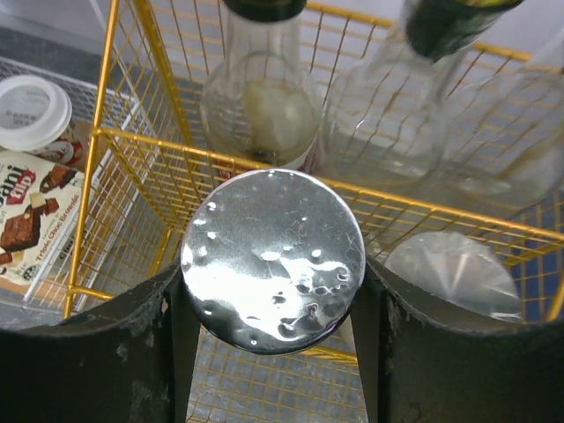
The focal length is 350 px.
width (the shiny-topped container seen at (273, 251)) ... 5.6 cm
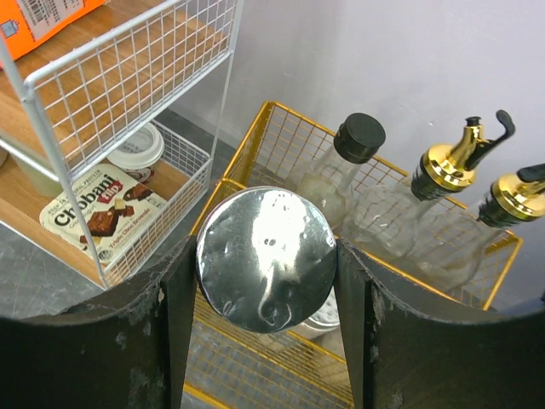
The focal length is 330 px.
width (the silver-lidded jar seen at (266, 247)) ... 5.5 cm
